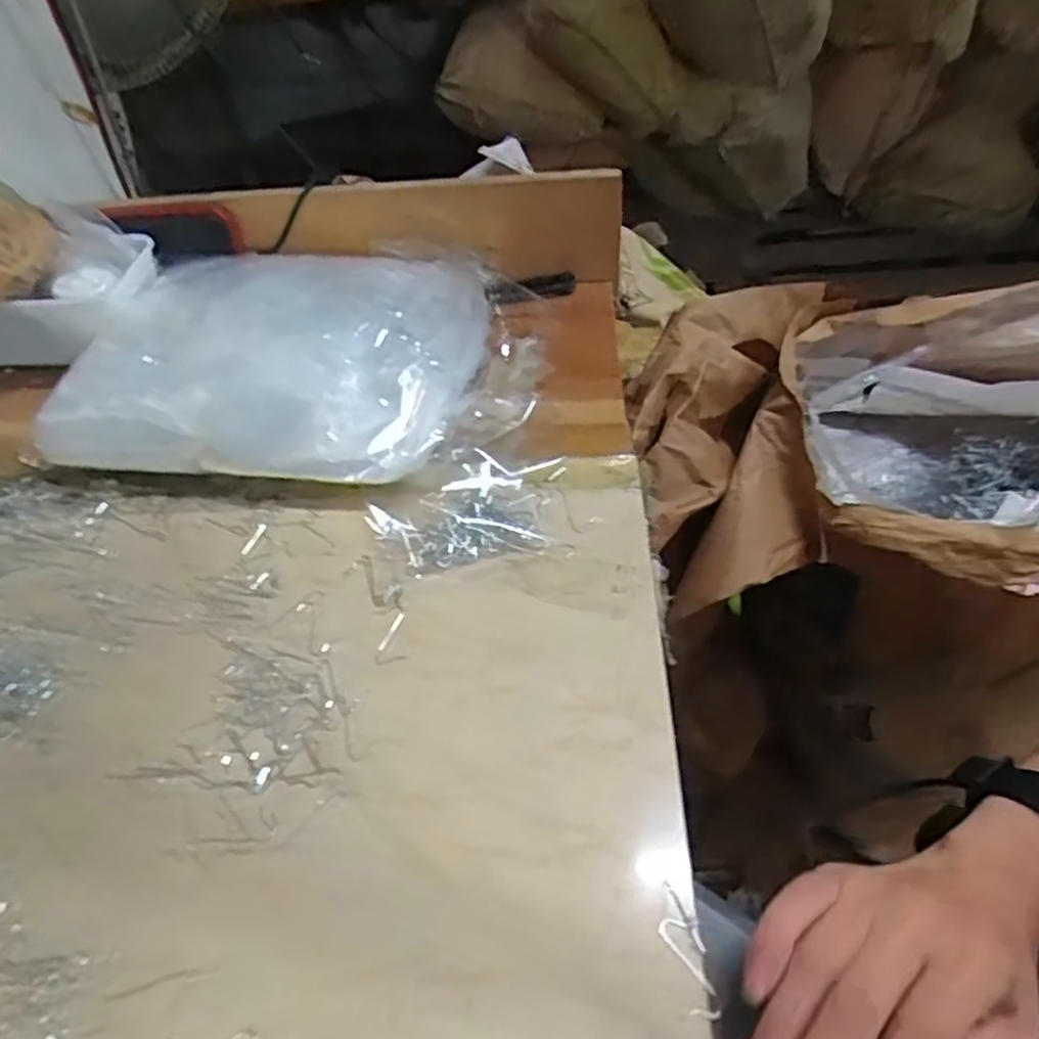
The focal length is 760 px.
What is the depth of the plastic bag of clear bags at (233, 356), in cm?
52.7
